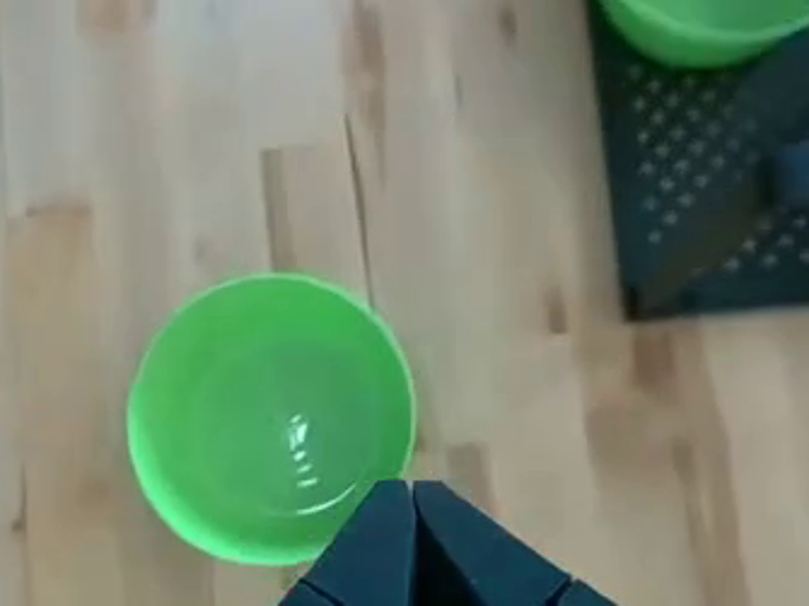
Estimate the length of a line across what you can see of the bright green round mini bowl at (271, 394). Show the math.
True size ≈ 12.0 cm
Edge pixels: (159, 516), (373, 314)
Size in the image = √((373 - 159)² + (516 - 314)²) = 294 px
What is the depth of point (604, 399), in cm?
34.9
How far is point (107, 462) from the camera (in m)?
0.372
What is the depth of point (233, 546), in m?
0.321
